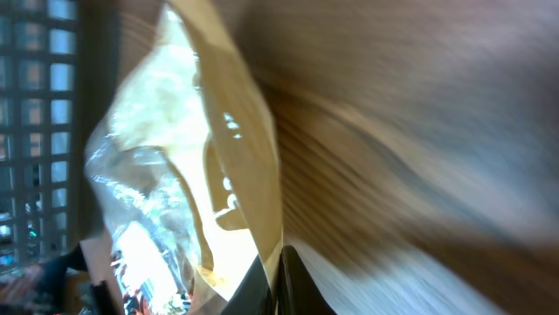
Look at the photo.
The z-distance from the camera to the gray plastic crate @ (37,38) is 253 millimeters.
